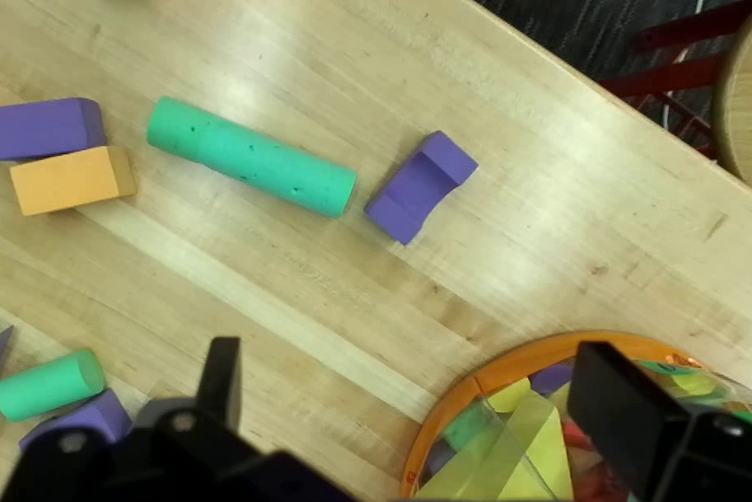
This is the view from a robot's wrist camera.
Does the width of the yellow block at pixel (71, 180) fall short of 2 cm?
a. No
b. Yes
a
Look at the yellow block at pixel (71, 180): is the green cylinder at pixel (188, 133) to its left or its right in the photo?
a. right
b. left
a
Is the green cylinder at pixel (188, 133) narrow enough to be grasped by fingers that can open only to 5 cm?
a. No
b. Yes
b
